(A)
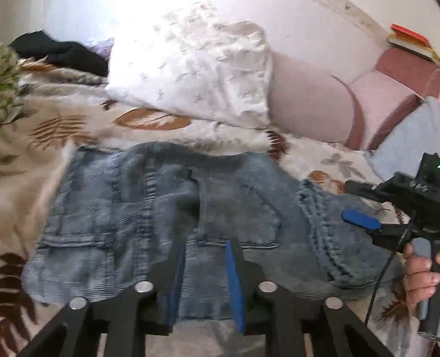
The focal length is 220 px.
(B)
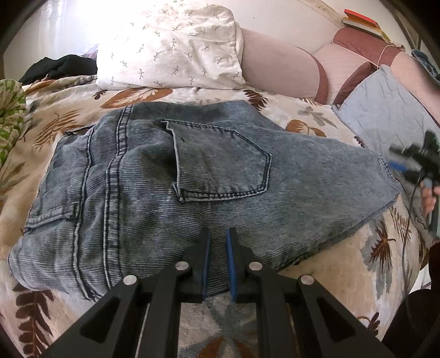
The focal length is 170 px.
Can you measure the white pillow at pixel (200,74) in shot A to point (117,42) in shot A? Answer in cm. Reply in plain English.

Around 21.8 centimeters, point to point.

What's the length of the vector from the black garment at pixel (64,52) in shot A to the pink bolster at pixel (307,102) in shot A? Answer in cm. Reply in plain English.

67.7 centimeters or so.

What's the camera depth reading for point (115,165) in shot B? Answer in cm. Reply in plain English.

Around 11.8 centimeters.

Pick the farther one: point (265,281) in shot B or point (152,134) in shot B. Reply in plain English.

Point (152,134) in shot B, by depth.

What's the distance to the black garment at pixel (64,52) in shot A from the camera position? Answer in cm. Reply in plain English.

Somewhere near 38.0 centimeters.

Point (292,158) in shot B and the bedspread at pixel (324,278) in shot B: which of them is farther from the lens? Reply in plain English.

Point (292,158) in shot B sits farther back.

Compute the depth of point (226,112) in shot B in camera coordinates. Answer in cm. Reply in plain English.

The depth is 22.6 centimeters.

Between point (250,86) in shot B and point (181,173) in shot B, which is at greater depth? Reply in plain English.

Point (250,86) in shot B is deeper.

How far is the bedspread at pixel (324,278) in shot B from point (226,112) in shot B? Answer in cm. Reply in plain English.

Around 24.4 centimeters.

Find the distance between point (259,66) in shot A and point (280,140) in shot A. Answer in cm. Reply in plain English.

That's roughly 20.1 centimeters.

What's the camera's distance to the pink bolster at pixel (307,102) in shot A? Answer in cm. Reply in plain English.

That's 58.5 centimeters.

